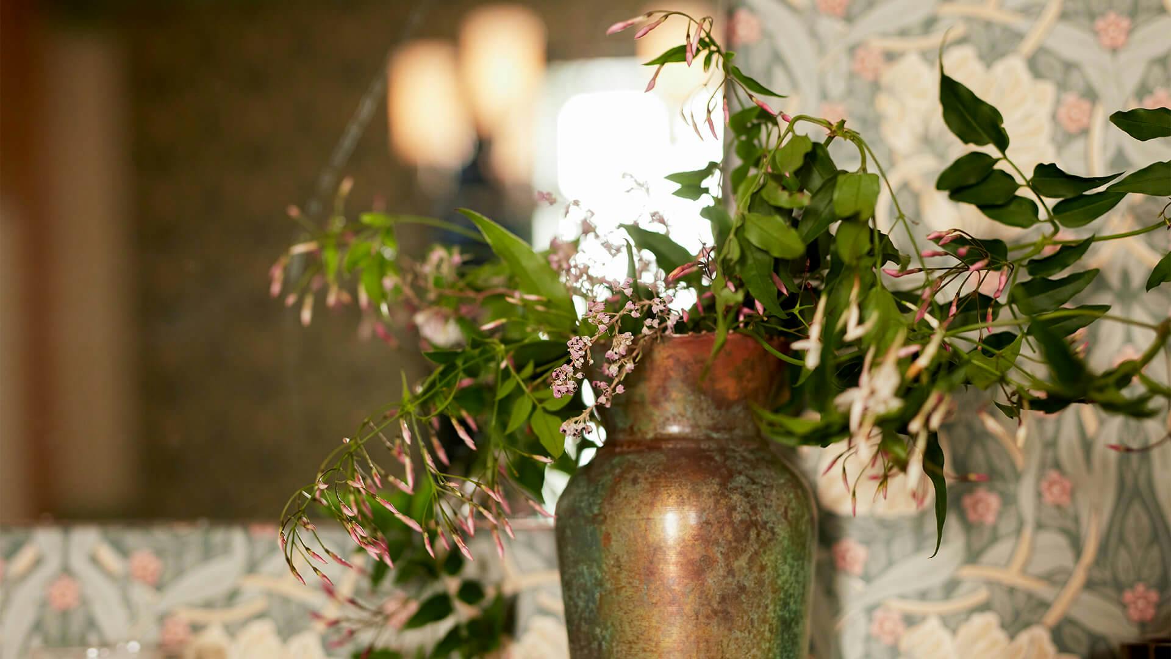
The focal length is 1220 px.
> Work out how long the green leaf at pixel <938, 483> is. Round it.
The maximum extent of the green leaf at pixel <938, 483> is roughly 6cm.
> Please tell me how long the vase neck is. Round it.
The longest side of the vase neck is approximately 11cm.
> Width of the copper glazed vase please. Round it.
From the image, the width of the copper glazed vase is estimated at 14cm.
